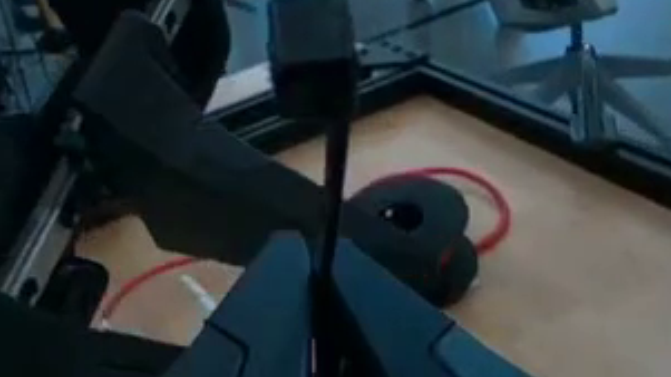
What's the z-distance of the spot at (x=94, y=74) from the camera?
6.2in
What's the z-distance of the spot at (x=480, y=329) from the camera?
14.0in
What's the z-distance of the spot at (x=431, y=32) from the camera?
108.9in
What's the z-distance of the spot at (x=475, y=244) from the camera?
15.9in
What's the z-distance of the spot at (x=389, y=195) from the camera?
15.4in
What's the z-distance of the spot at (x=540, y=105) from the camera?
19.3in
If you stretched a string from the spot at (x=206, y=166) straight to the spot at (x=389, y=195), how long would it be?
9.3in
